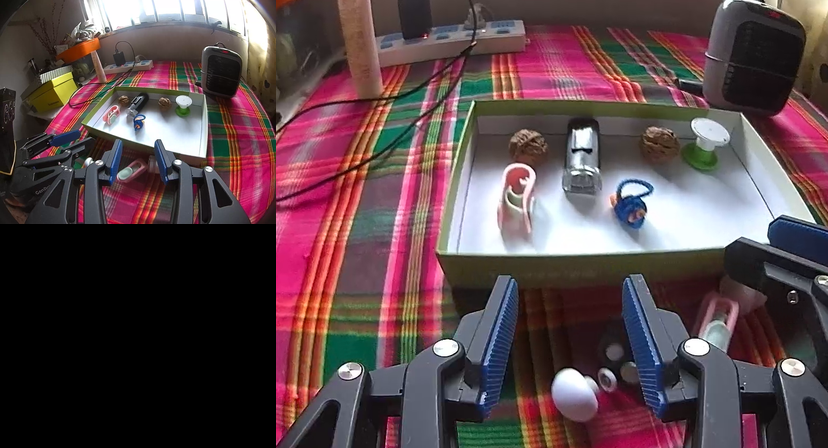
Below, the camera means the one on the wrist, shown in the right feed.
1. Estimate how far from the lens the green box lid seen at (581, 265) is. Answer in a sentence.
In this image, the depth of the green box lid seen at (581, 265) is roughly 164 mm.
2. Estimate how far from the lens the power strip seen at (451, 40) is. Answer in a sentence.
In this image, the depth of the power strip seen at (451, 40) is roughly 368 mm.
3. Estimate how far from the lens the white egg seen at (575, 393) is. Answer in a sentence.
In this image, the depth of the white egg seen at (575, 393) is roughly 128 mm.
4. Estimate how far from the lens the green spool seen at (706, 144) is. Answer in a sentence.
In this image, the depth of the green spool seen at (706, 144) is roughly 240 mm.
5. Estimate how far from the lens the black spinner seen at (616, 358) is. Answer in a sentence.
In this image, the depth of the black spinner seen at (616, 358) is roughly 149 mm.
